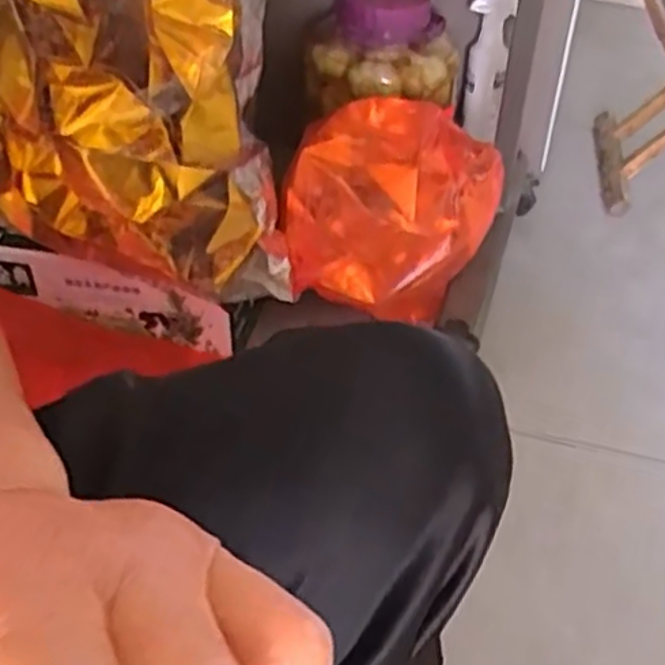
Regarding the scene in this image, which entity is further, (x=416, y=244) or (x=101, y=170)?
(x=416, y=244)

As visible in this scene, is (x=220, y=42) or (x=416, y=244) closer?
(x=220, y=42)

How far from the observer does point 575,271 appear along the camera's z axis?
1217 millimetres

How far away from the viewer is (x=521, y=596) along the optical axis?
78.5cm

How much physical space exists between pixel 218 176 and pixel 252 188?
0.150ft

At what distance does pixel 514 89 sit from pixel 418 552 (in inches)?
36.07

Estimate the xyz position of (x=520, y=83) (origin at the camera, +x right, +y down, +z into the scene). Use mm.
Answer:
(265, -353, 1116)

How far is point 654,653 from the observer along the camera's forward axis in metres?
0.761

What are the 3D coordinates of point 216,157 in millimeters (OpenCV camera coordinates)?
(-110, -173, 813)

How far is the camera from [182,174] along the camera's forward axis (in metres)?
0.787

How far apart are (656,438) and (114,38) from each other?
0.735 meters

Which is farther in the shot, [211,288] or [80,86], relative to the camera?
[211,288]

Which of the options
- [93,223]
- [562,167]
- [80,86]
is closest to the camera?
[80,86]

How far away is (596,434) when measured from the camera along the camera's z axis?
990 mm

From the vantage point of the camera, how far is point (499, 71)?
1135mm

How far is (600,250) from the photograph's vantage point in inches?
49.77

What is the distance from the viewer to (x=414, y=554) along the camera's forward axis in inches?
14.05

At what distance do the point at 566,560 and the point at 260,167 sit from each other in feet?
1.694

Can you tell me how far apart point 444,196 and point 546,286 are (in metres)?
0.355

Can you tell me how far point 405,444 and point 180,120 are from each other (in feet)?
1.654

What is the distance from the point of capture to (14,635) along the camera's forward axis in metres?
0.128

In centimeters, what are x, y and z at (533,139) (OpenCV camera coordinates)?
(31.3, -30.1, 123.0)

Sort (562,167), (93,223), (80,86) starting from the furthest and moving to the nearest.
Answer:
(562,167) → (93,223) → (80,86)
